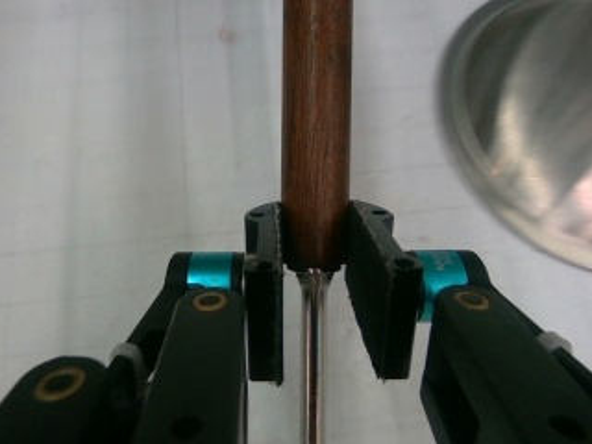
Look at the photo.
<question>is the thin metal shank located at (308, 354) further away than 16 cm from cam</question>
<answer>nope</answer>
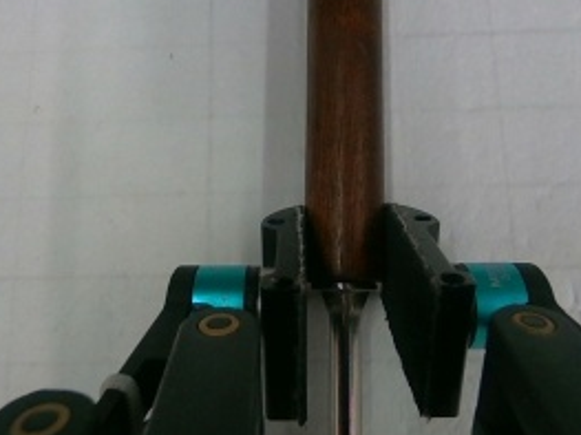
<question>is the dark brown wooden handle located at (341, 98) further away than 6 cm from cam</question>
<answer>yep</answer>
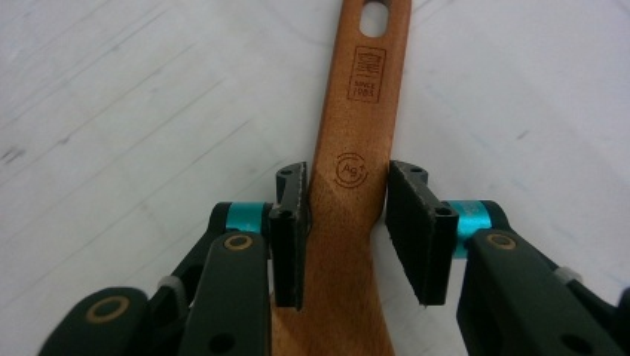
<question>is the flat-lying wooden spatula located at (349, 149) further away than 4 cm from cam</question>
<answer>yep</answer>
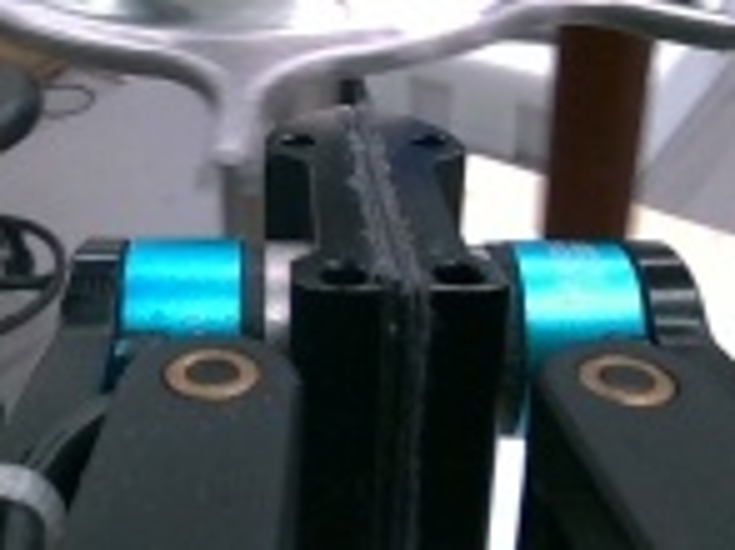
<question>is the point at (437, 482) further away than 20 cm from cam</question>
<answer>nope</answer>
